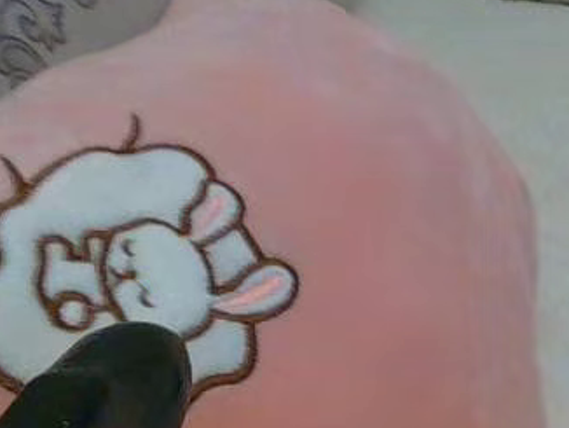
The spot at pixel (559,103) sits seventy centimetres from the camera.
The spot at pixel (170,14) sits forty-two centimetres from the camera.
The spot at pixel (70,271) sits seventeen centimetres from the camera.
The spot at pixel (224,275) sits nineteen centimetres from the camera.
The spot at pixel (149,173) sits twenty centimetres from the camera.
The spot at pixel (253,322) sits eighteen centimetres from the camera.
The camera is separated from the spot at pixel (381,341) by twenty centimetres.
